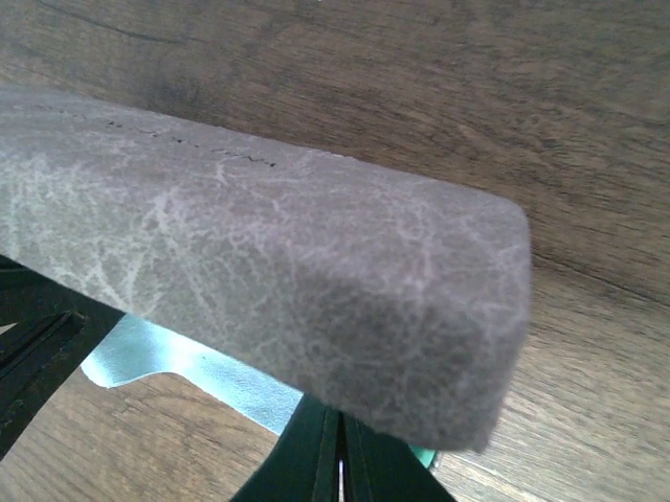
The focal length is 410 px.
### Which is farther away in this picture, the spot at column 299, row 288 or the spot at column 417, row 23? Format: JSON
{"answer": "spot at column 417, row 23"}

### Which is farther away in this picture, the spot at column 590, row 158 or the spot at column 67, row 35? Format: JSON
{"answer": "spot at column 67, row 35"}

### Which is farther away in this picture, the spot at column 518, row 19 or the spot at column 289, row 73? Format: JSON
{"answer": "spot at column 289, row 73"}

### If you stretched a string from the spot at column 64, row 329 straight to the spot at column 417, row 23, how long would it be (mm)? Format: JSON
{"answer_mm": 128}

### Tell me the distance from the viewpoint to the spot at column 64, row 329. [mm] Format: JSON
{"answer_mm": 108}

